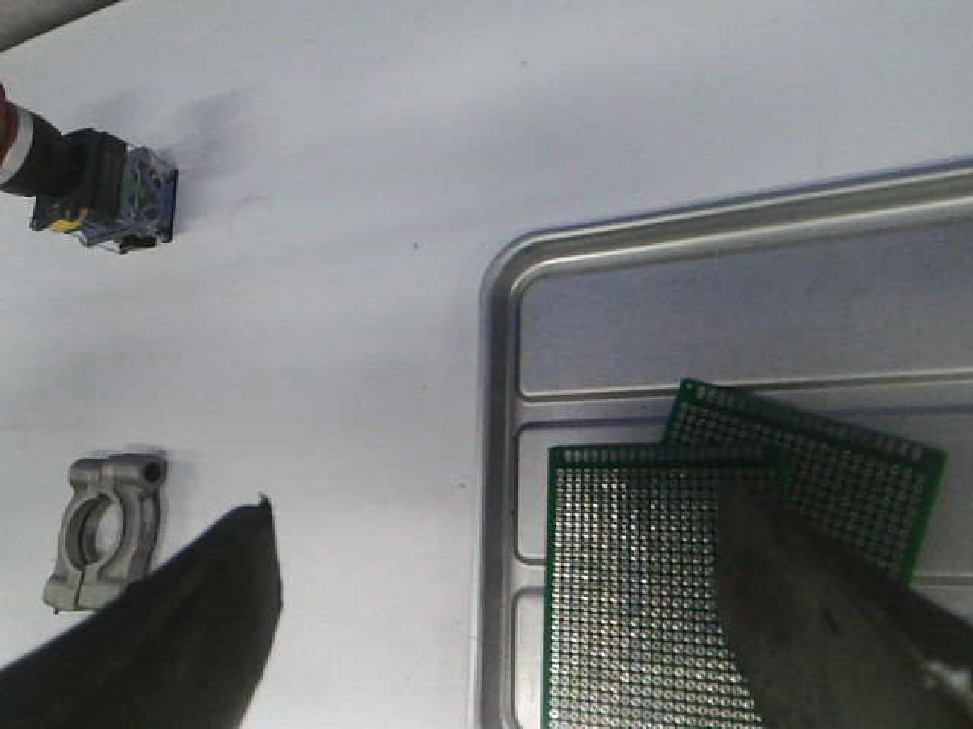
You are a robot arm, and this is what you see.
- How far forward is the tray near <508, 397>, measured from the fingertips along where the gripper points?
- It's 10.2cm.
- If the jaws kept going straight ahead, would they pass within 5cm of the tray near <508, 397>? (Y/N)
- Y
